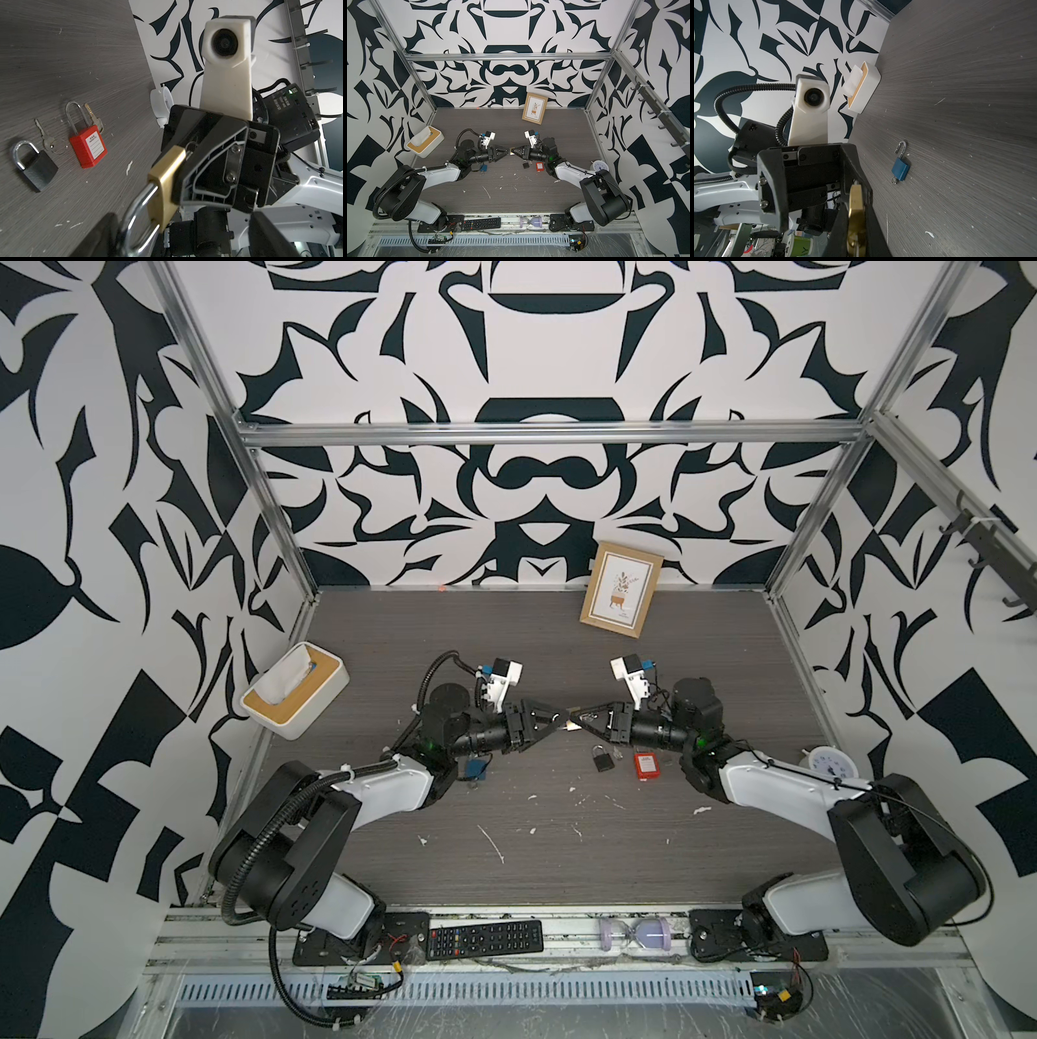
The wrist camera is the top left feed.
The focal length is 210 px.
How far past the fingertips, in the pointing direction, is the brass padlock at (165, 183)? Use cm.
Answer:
1.1
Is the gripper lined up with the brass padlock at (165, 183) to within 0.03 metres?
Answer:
yes
